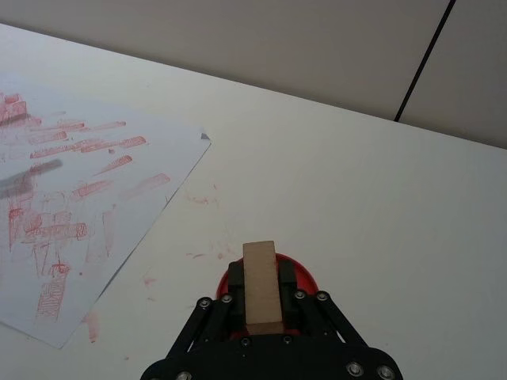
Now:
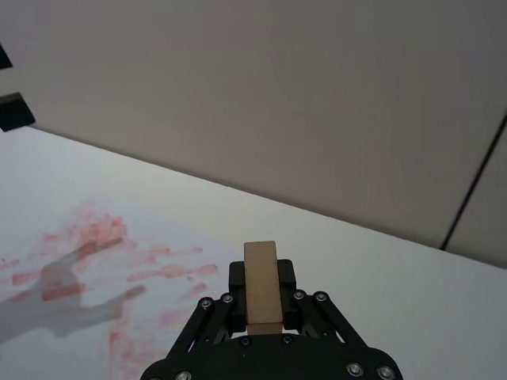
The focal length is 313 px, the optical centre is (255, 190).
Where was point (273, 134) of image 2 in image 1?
out of view
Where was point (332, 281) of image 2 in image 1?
[275, 147]
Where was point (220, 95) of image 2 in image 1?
out of view
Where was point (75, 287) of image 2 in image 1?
out of view
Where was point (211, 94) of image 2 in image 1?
out of view
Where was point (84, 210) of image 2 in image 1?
out of view
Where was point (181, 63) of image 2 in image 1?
out of view
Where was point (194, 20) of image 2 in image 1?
out of view
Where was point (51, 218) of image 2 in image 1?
out of view
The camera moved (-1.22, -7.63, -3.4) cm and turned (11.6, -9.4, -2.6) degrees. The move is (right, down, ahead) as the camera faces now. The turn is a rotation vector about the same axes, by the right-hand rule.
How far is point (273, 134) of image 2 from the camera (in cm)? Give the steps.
Same point in image 1: out of view, so can't triangulate
Estimated depth ≈ 41.3 cm
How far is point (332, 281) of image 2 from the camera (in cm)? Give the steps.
Same point in image 1: (275, 147)
Lens distortion: small
Without the rotation = (275, 147) rotated by (-11.6, 9.4, 2.6) degrees = (328, 213)
Parallax in y = 213 - 281 = -68 px
Pixels from centre = 213 - 190 = 23 px
Depth = (focal length · move down - pixels from centre · move ahead) / parallax = (313 · (-7.63) - 23 · (-3.4)) / (-68) = (-2388.19 - (-78.2)) / (-68) = -2309.99 / (-68) = 34.0 cm
